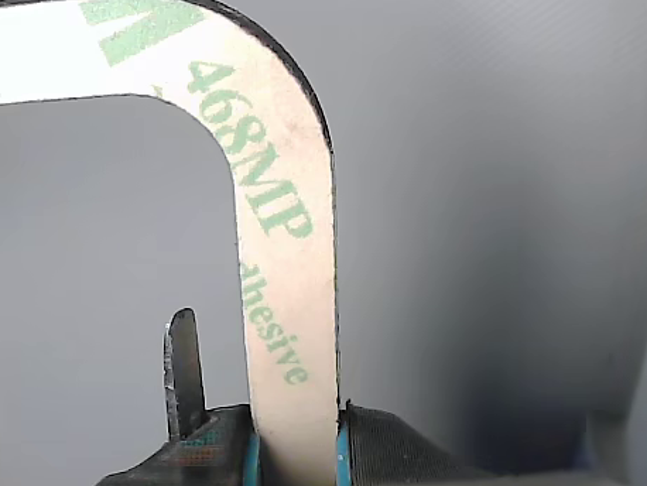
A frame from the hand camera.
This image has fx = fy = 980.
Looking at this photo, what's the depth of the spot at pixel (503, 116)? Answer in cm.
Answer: 15.6 cm
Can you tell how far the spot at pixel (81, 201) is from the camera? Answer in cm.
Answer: 18.1 cm
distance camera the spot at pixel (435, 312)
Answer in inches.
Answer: 6.7 in
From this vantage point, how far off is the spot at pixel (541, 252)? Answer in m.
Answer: 0.162 m
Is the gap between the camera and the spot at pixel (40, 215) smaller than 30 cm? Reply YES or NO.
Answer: YES
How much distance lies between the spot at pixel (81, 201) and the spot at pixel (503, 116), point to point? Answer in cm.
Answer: 8.0 cm
